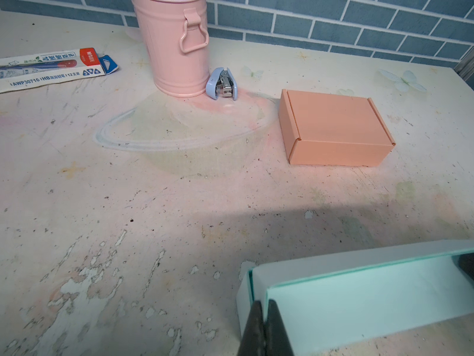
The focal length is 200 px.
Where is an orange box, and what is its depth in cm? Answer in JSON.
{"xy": [334, 128], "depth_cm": 28.2}
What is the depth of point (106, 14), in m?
0.406
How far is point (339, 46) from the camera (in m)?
0.511
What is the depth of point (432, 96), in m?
0.469
